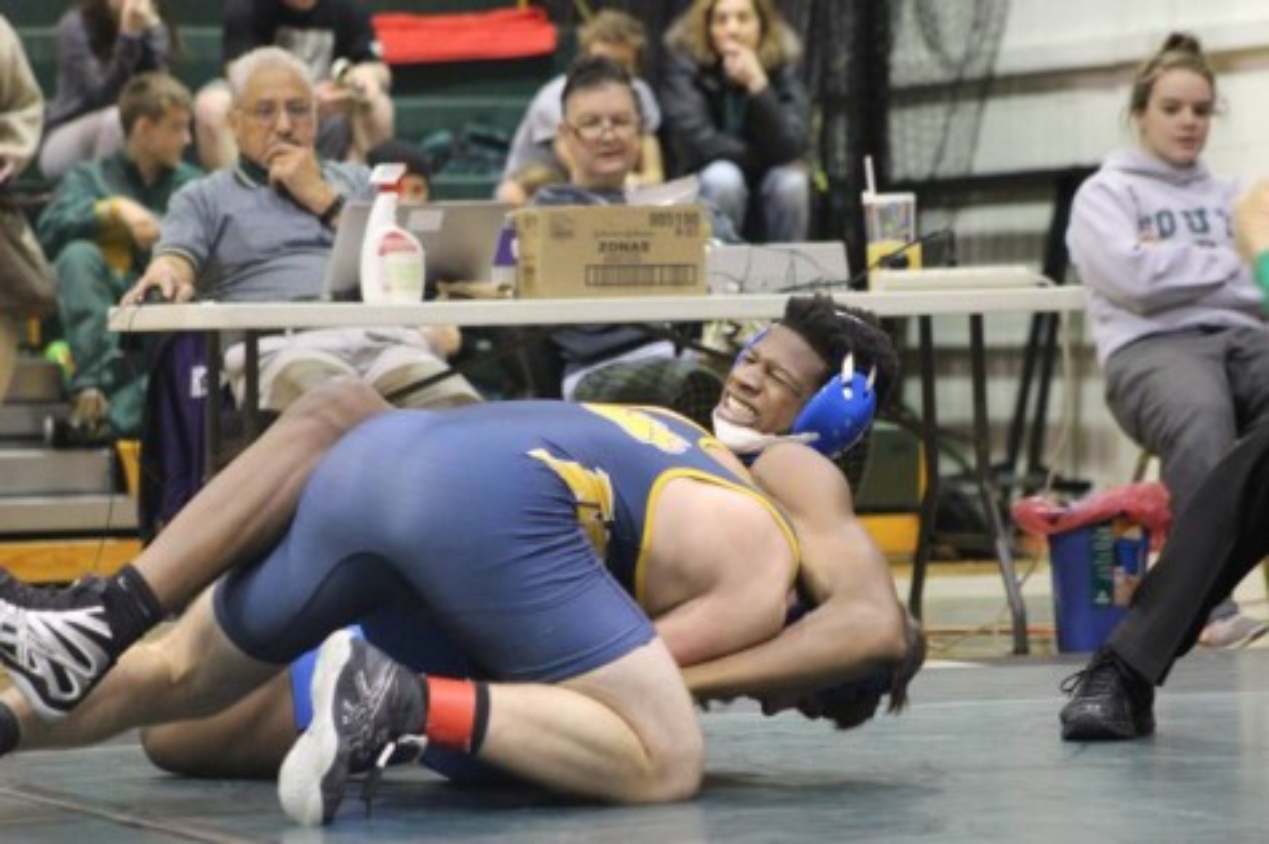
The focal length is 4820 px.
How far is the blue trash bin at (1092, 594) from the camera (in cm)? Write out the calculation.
Opposite edges: (1092, 524), (1091, 652)
Physical size ≈ 30.3 cm
Apparent size = √((1092 − 1091)² + (652 − 524)²) = 128 px
Depth = focal length × physical size ÷ apparent size = 4820 × 30.3 ÷ 128 = 1141.0 cm
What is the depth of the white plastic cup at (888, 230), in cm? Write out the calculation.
Opposite edges: (892, 192), (892, 269)
Physical size ≈ 18.5 cm
Apparent size = 269 − 192 = 77 px
Depth = focal length × physical size ÷ apparent size = 4820 × 18.5 ÷ 77 = 1158.1 cm
